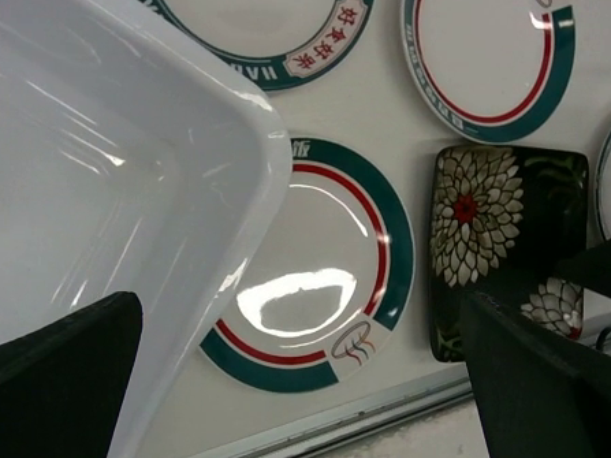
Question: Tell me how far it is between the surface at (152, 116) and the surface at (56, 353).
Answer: 25.4 centimeters

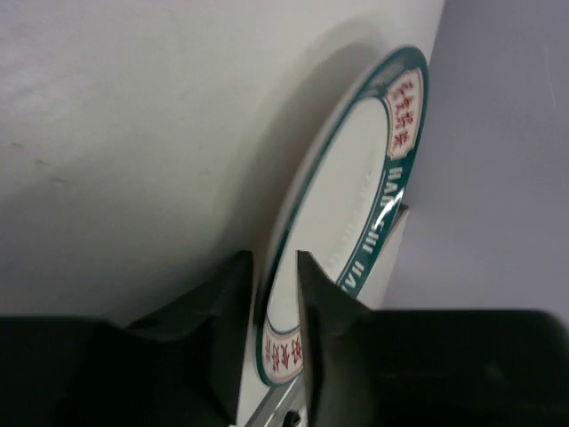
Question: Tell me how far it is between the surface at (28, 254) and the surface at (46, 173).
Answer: 1.6 centimeters

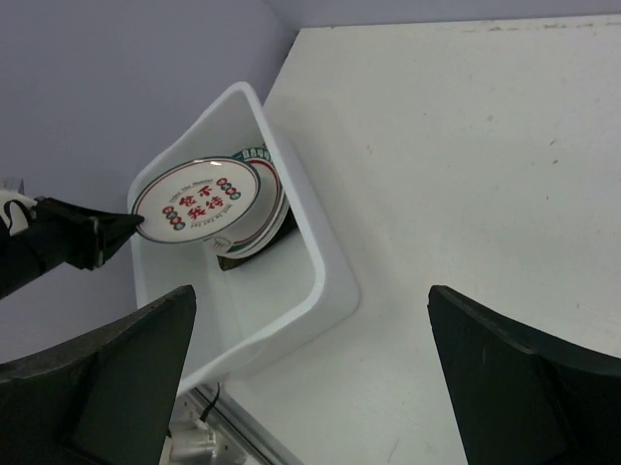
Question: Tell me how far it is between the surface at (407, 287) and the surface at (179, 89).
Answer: 55.1 centimeters

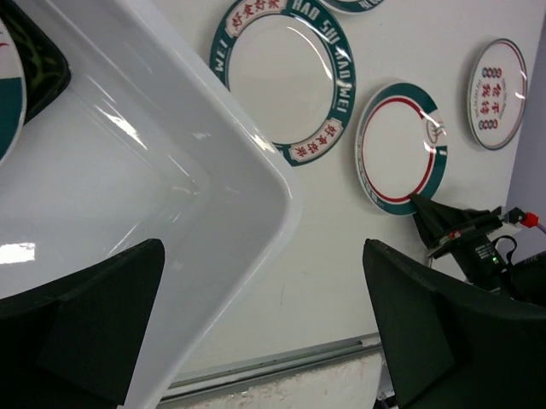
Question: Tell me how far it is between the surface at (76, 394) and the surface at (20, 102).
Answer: 23.6 centimeters

